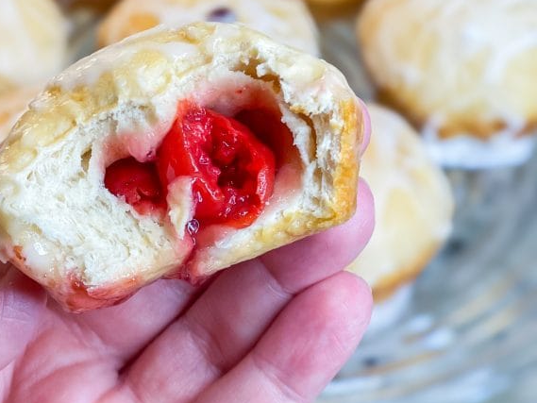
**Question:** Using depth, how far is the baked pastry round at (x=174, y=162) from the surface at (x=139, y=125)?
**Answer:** 0.009 m

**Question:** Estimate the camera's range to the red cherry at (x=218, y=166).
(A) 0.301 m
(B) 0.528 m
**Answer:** (A)

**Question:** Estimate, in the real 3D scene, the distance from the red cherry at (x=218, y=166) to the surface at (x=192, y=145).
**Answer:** 0.006 m

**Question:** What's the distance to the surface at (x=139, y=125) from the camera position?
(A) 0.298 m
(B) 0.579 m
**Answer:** (A)

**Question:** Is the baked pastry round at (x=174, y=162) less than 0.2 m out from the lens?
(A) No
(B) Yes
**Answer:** (A)

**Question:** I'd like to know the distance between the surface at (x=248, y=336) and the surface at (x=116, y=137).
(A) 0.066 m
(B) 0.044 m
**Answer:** (A)

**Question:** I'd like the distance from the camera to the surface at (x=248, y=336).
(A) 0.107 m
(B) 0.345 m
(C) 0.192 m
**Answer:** (B)

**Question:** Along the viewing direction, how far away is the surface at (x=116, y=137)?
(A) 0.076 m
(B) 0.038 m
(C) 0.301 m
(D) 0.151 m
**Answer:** (C)

